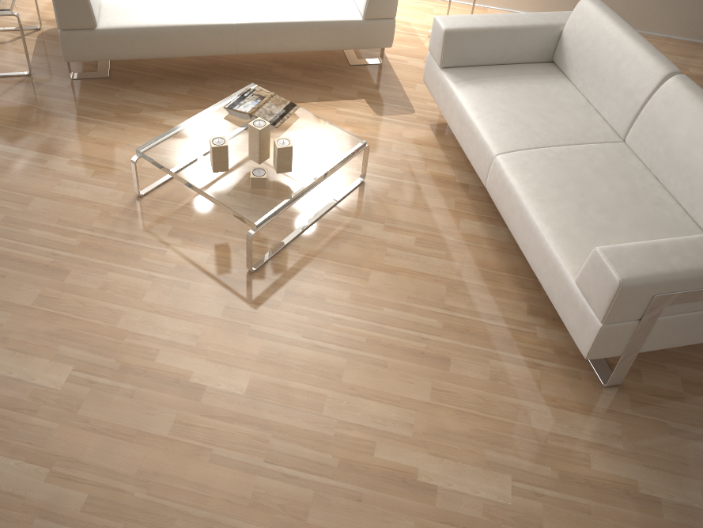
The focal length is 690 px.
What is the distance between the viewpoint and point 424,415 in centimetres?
246

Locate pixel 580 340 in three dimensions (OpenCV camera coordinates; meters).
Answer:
(0.78, 0.25, 2.44)

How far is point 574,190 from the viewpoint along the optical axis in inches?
107

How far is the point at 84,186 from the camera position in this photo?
307 cm

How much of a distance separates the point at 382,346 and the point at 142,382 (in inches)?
33.6

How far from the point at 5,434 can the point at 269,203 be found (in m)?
1.18

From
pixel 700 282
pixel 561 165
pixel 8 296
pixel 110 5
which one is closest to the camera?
pixel 700 282

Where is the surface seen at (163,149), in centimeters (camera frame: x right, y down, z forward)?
(-81, -49, 291)

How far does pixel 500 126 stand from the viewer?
9.84 feet

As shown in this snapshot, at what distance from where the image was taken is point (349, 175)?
3289 millimetres

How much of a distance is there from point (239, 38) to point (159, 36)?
1.35 ft

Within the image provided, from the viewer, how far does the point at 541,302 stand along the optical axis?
2854 millimetres

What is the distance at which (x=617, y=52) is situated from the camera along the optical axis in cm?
300

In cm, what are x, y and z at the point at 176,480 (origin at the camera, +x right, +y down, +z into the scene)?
(-53, 65, 223)

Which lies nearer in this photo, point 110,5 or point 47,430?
point 47,430

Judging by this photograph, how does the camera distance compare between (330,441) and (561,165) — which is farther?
(561,165)

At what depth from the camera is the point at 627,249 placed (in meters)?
2.26

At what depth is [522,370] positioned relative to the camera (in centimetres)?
263

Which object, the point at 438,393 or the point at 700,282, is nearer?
the point at 700,282

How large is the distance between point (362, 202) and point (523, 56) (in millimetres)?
1131

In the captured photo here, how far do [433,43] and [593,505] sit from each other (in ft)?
6.94

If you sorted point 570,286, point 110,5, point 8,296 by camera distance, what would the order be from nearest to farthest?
point 570,286
point 8,296
point 110,5

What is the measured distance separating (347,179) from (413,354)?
99 centimetres
